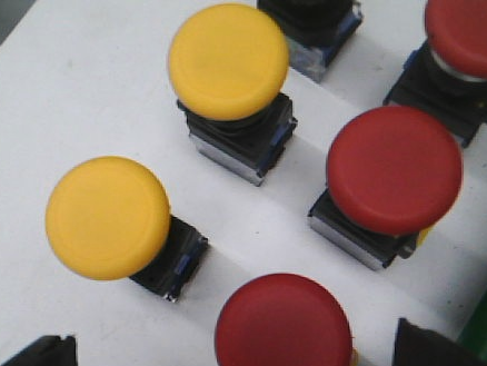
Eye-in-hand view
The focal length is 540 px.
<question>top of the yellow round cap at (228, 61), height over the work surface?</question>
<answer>7.5 cm</answer>
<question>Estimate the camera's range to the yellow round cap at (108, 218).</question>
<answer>16.1 cm</answer>
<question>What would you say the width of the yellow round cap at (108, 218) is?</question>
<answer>3.7 cm</answer>
